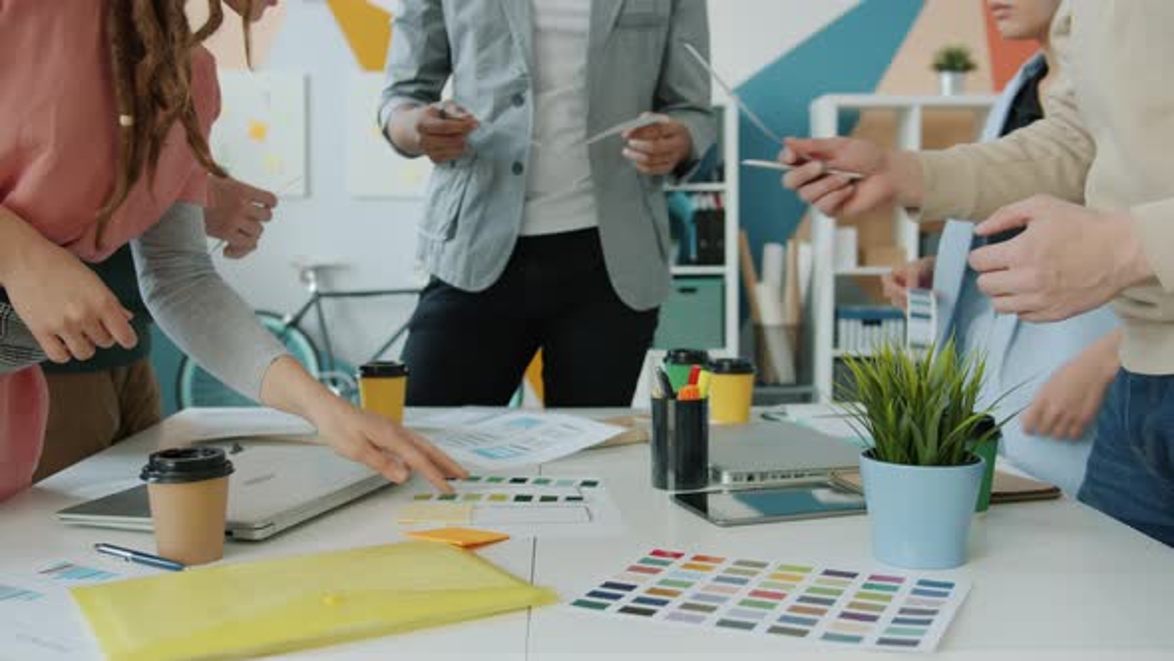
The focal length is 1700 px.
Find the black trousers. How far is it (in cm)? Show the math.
Location: (530, 323)
Edge pixels: (404, 355), (655, 309)
Size in pixels = sqrt((655 - 404)^2 + (355 - 309)^2) = 255 px
True size ≈ 37.5 cm
Distance from the camera = focal length * true size / size in pixels = 1700 * 37.5 / 255 = 250.0 cm
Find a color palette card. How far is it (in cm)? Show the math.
Location: (782, 602)
Edge pixels: (572, 602), (954, 614)
Size in pixels = sqrt((954 - 572)^2 + (614 - 602)^2) = 382 px
True size ≈ 32.7 cm
Distance from the camera = focal length * true size / size in pixels = 1700 * 32.7 / 382 = 145.5 cm
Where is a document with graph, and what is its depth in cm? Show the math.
Location: (512, 437)
Edge pixels: (414, 427), (621, 433)
Size in pixels = sqrt((621 - 414)^2 + (433 - 427)^2) = 207 px
True size ≈ 25.6 cm
Distance from the camera = focal length * true size / size in pixels = 1700 * 25.6 / 207 = 210.2 cm
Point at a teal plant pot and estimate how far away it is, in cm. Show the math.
Location: (920, 512)
Edge pixels: (864, 498), (970, 524)
Size in pixels = sqrt((970 - 864)^2 + (524 - 498)^2) = 109 px
True size ≈ 9.8 cm
Distance from the camera = focal length * true size / size in pixels = 1700 * 9.8 / 109 = 152.8 cm
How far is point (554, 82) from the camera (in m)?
2.529
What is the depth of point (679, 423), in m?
1.807
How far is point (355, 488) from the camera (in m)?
1.769
